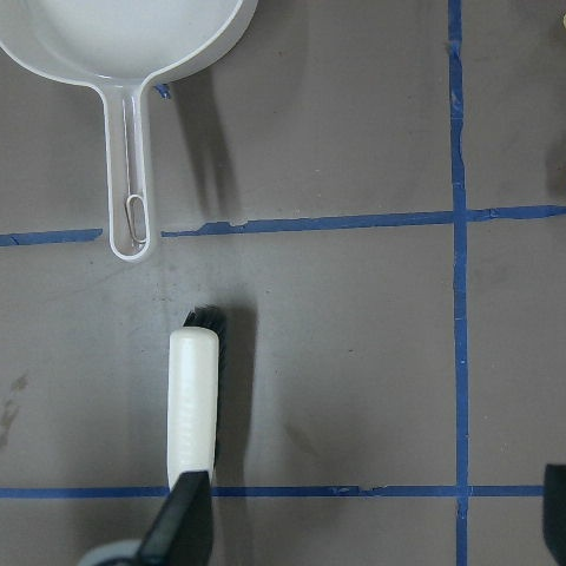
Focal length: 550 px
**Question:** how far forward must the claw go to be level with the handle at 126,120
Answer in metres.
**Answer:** 0.25 m

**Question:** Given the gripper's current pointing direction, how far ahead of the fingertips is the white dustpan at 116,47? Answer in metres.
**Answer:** 0.31 m

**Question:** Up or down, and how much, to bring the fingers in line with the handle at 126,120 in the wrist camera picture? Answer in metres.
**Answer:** up 0.15 m

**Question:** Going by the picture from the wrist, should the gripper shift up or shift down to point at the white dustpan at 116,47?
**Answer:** up

